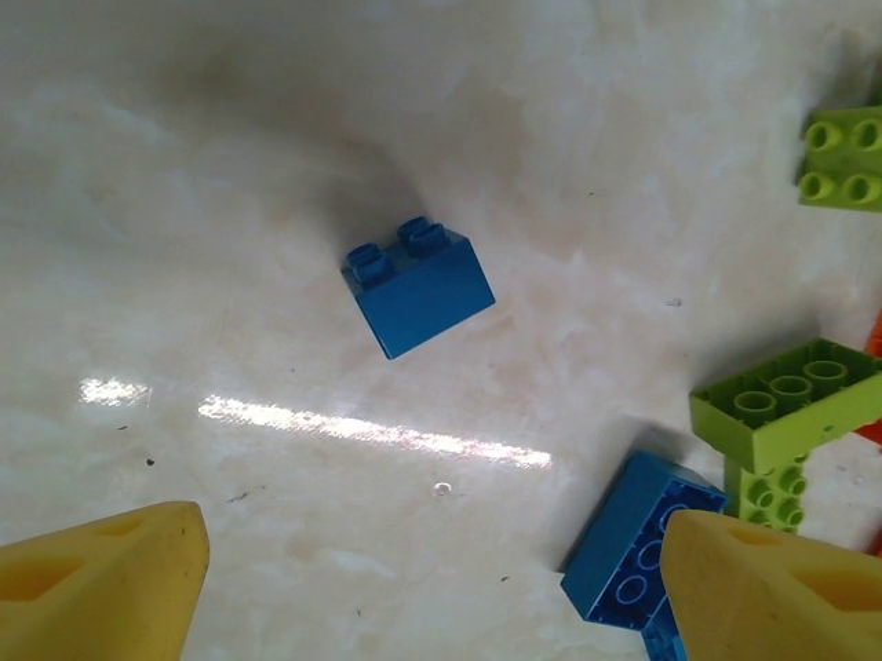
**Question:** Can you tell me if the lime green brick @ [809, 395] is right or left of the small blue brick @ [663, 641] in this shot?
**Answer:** right

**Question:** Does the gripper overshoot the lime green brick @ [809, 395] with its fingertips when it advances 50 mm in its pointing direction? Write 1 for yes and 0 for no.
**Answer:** 0

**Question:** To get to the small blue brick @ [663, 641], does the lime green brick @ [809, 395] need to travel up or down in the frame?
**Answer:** down

